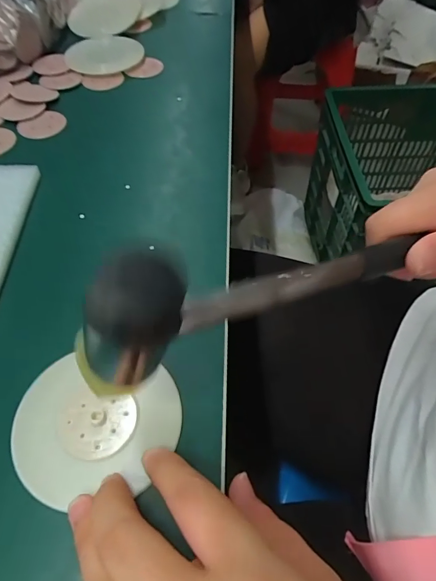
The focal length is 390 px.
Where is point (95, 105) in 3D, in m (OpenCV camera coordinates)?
(-0.121, -0.184, 0.386)

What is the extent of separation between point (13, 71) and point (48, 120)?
10.5cm

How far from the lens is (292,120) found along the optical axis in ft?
5.352

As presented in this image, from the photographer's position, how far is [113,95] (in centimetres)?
39.7

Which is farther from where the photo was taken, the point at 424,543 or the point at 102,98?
the point at 102,98

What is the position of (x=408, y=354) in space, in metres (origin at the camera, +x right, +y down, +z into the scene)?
(0.164, 0.055, 0.337)

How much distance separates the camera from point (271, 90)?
4.746 feet

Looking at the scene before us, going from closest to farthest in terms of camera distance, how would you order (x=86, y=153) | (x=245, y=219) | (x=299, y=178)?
(x=86, y=153)
(x=245, y=219)
(x=299, y=178)

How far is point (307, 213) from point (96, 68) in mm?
977

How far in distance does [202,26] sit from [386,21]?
1.337 m

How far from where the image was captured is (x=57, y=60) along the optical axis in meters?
0.433

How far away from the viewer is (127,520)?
0.144m

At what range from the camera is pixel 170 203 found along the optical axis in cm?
31.5

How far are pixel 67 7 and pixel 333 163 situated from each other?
689mm

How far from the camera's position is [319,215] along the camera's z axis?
115.4cm

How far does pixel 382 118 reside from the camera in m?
1.075

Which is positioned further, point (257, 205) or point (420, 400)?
point (257, 205)

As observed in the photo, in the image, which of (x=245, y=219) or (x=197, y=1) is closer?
(x=197, y=1)

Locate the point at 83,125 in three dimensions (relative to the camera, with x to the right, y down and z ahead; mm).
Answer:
(-127, -155, 366)

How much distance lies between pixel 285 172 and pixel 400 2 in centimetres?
80.6

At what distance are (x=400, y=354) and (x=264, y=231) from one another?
824 millimetres

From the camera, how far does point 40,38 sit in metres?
0.430

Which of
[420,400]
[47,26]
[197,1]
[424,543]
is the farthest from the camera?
[197,1]
